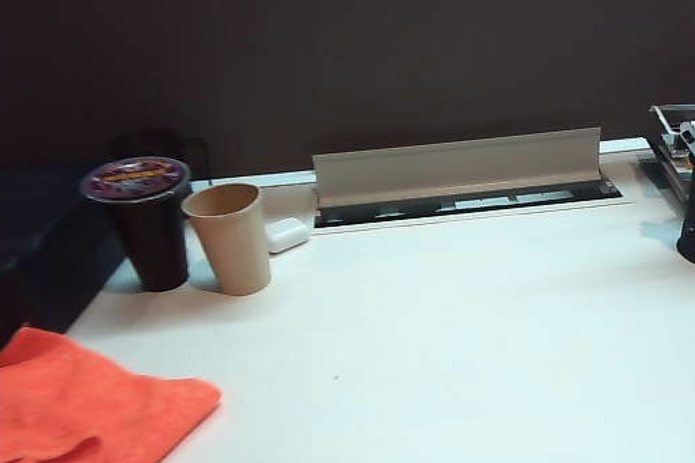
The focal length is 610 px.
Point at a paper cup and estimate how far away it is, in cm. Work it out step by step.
Location: (231, 236)
Edges: (213, 185), (262, 288)
Size in the image = √((262 - 213)² + (288 - 185)²) = 114 px
True size ≈ 11.2 cm
Depth = focal length · true size / size in the image = 610 · 11.2 / 114 = 59.9 cm
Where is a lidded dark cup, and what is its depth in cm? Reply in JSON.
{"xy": [137, 223], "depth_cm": 57.3}
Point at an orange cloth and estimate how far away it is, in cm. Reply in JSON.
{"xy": [65, 441], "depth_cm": 44.6}
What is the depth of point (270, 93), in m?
0.758
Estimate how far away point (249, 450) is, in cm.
44.8
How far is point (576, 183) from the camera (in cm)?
78.3
